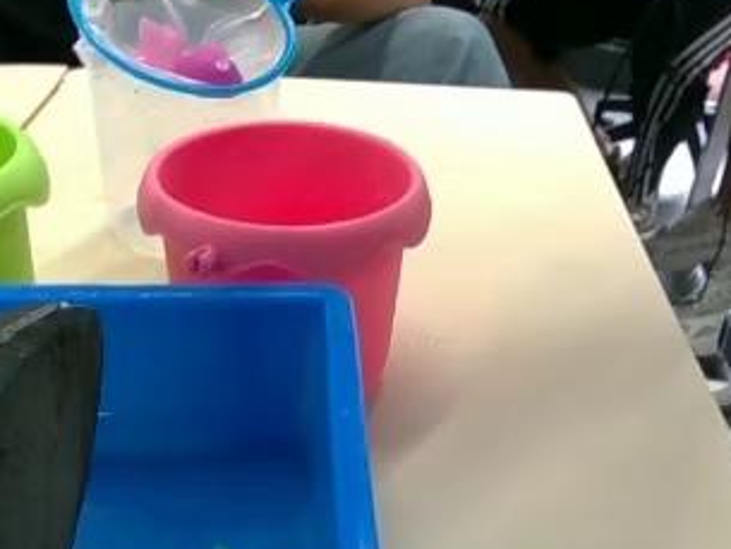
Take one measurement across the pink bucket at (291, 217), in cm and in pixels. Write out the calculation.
Real size ≈ 10.5 cm
Opposite edges: (169, 146), (398, 280)
Apparent size = √((398 − 169)² + (280 − 146)²) = 265 px
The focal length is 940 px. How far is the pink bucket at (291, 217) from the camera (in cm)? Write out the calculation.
Depth = focal length × real size / apparent size = 940 × 10.5 / 265 = 37.2 cm
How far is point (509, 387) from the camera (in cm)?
39.6
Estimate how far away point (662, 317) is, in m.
0.444
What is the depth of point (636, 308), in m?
0.449
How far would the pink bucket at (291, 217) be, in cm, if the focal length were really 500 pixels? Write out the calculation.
Depth = focal length × real size / apparent size = 500 × 10.5 / 265 = 19.8 cm
